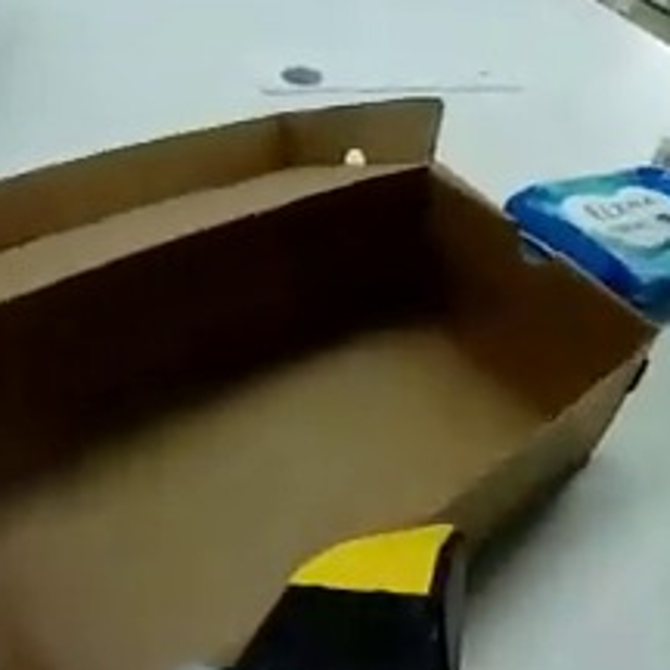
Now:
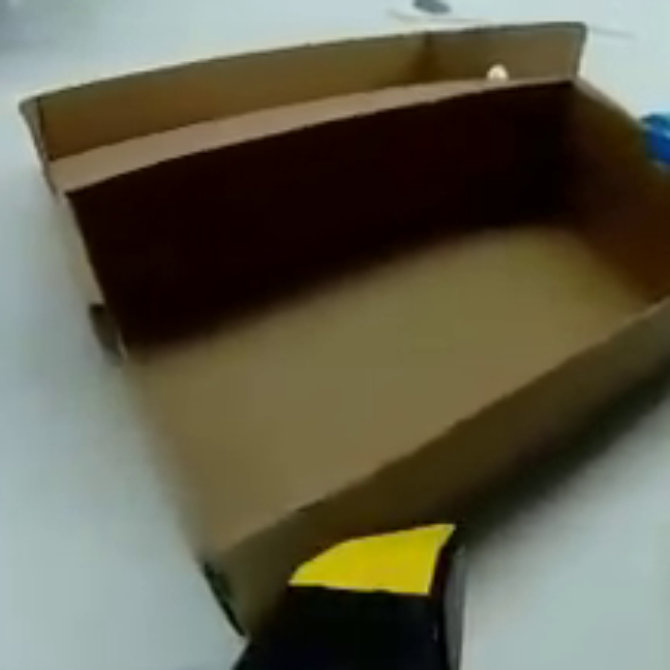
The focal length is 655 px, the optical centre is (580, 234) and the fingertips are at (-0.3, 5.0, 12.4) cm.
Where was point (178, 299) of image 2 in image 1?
[8, 460]
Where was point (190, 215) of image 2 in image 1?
[17, 362]
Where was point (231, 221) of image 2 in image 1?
[61, 364]
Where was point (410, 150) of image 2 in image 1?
[259, 259]
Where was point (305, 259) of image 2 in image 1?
[152, 392]
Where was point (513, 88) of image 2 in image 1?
[365, 180]
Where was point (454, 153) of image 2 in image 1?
[307, 257]
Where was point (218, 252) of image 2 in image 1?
[55, 397]
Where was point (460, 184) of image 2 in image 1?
[314, 293]
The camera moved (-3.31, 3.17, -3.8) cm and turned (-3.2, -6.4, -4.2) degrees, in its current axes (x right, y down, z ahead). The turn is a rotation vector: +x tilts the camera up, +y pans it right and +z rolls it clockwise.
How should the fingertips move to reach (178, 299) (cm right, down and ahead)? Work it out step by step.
Match in image 1: (8, 460)
Lens distortion: too large to triangulate
Estimated depth: about 26.6 cm
Right of the camera: about -19.0 cm
Down from the camera: about 3.1 cm
Offset = (right, down, depth) - fingertips = (-19.0, 3.1, 26.6) - (-0.3, 5.0, 12.4) = (-18.7, -1.9, 14.2) cm
Between the fingers? no
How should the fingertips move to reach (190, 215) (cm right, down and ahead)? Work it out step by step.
Match in image 1: (17, 362)
Lens distortion: too large to triangulate
Estimated depth: about 24.9 cm
Right of the camera: about -17.0 cm
Down from the camera: about -0.8 cm
Offset = (right, down, depth) - fingertips = (-17.0, -0.8, 24.9) - (-0.3, 5.0, 12.4) = (-16.7, -5.8, 12.5) cm
Between the fingers? no
